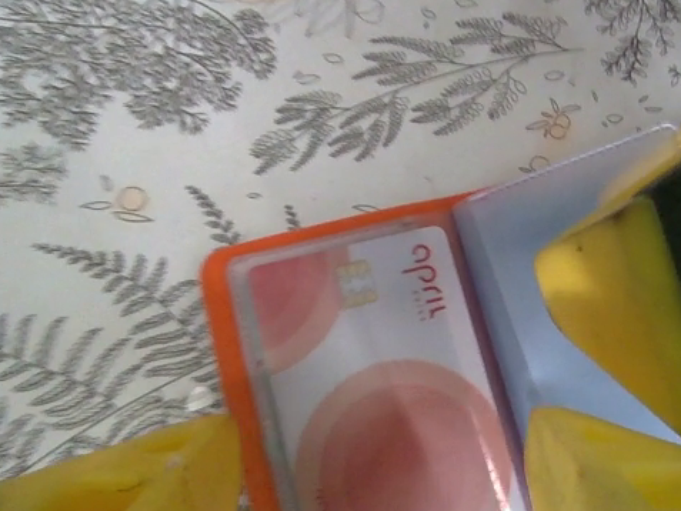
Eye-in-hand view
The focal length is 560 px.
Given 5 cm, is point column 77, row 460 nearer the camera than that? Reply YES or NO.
NO.
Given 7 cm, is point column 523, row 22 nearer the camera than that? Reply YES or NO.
NO.
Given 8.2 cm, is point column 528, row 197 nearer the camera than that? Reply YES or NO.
NO.
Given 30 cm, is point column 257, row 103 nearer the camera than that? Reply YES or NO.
YES.
